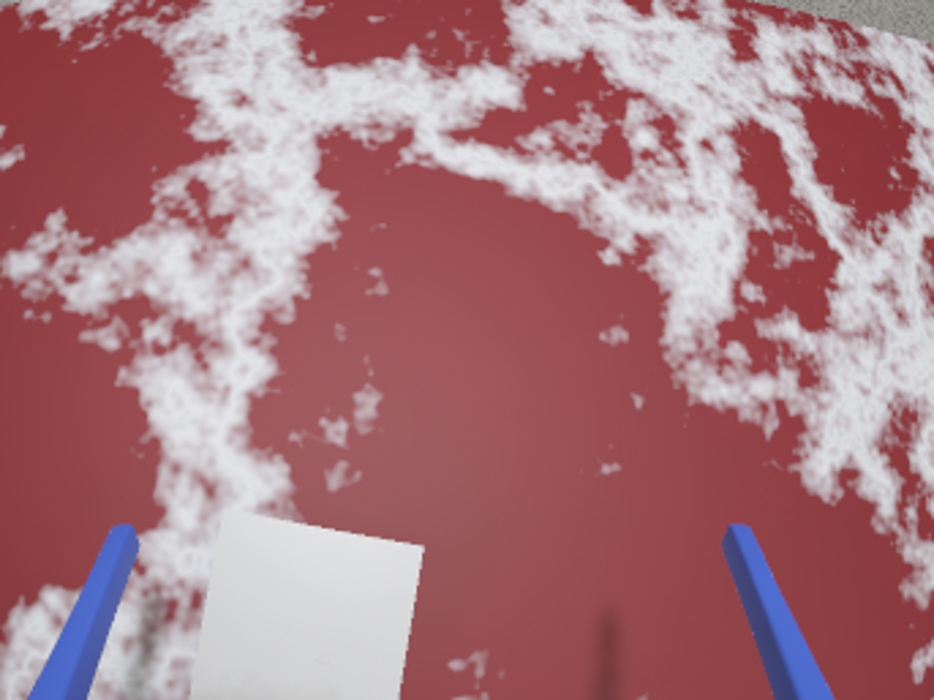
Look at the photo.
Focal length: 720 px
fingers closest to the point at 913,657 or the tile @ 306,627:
tile @ 306,627
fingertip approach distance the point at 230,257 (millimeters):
92
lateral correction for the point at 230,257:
left
